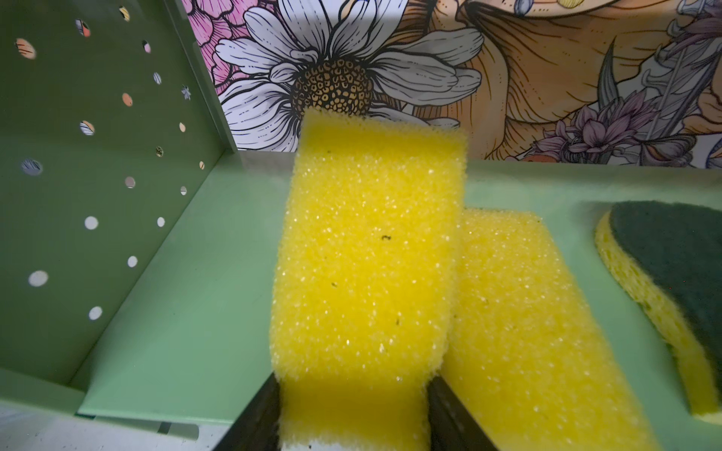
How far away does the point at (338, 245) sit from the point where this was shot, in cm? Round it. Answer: It's roughly 9 cm from the lens.
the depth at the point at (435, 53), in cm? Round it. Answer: It's about 27 cm away.
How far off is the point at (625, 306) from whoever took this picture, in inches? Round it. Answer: Depth: 6 in.
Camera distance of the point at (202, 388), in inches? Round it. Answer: The depth is 5 in.
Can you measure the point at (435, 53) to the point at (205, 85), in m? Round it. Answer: I get 0.23 m.
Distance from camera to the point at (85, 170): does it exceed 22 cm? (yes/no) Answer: No.
